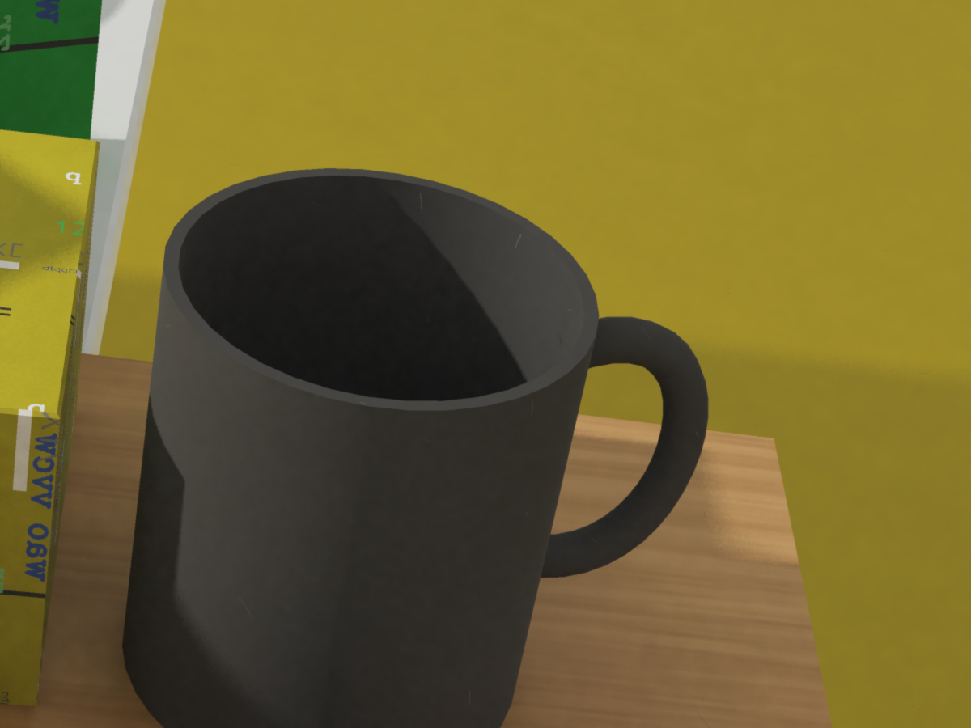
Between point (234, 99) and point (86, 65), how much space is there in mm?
1745

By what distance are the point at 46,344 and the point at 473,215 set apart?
3.76 inches

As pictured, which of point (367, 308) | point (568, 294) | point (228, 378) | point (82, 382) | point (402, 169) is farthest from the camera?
point (402, 169)

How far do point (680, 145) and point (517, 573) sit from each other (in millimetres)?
1999

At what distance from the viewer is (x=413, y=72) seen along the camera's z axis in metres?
2.51

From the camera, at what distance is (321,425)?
45.6 cm

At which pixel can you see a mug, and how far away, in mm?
[362, 500], 465 mm

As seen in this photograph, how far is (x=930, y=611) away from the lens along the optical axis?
1905mm

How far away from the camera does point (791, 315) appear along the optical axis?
2.23 meters

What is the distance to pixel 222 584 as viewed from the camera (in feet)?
1.59

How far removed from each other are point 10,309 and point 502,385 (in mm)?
108

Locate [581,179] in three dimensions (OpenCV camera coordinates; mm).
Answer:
(93, -179, 2378)

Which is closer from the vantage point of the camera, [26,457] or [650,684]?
[26,457]

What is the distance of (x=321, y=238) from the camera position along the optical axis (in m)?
0.53

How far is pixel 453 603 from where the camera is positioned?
0.49 metres

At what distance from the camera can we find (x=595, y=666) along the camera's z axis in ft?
1.82

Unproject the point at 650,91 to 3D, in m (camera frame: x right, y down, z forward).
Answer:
(0.172, -0.286, 2.559)

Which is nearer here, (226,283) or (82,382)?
(226,283)
